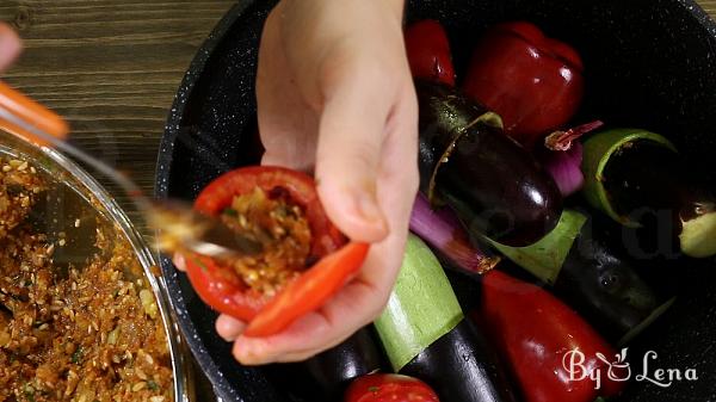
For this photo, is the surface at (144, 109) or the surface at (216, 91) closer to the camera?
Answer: surface at (216, 91)
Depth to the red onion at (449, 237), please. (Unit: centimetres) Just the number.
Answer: 62.1
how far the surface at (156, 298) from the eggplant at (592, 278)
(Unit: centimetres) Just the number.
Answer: 23.2
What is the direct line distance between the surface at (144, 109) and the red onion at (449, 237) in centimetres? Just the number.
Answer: 20.1
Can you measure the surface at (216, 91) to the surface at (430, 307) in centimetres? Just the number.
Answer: 15.9
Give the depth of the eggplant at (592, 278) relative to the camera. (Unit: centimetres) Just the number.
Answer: 60.3
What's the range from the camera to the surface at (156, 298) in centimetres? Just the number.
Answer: 59.2
